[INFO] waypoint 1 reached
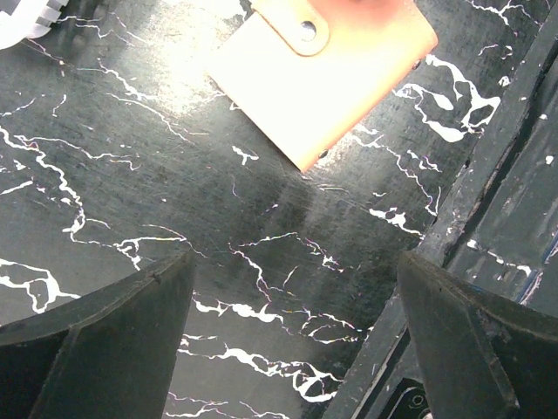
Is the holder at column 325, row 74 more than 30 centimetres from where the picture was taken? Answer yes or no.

No

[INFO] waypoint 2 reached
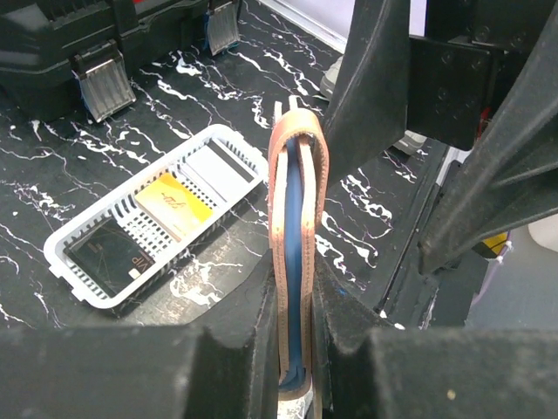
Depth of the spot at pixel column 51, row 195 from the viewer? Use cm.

Roughly 47.8 centimetres from the viewpoint.

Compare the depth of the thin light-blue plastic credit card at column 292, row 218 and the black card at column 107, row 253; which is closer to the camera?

The thin light-blue plastic credit card is closer to the camera.

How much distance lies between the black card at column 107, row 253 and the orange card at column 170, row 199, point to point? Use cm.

Around 9.7 centimetres, point to point.

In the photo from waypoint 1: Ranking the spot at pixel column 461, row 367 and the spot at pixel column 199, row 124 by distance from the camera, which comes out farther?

That would be the spot at pixel column 199, row 124.

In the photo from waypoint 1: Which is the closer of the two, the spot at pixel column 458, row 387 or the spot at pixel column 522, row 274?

The spot at pixel column 458, row 387 is in front.

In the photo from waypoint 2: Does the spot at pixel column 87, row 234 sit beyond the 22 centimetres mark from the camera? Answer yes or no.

Yes

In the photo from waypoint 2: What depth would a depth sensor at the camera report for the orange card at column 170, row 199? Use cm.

Looks like 48.4 centimetres.

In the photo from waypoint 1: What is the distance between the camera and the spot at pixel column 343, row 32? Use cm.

Roughly 19.7 centimetres from the viewpoint.

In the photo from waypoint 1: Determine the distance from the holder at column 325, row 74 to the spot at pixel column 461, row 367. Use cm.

They're about 16.0 centimetres apart.

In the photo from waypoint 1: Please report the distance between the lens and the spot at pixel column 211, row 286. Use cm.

Close to 24.3 centimetres.

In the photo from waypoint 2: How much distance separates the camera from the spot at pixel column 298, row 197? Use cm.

Maybe 10.9 centimetres.

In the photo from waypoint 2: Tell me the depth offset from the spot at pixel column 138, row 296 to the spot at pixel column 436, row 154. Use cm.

The gap is 21.1 centimetres.

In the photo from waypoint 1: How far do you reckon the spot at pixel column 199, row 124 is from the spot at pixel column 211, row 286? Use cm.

10.1 centimetres

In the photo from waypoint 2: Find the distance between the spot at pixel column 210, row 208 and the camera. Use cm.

About 50.1 centimetres from the camera.

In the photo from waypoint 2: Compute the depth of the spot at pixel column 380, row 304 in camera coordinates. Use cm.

Estimated at 50.9 centimetres.

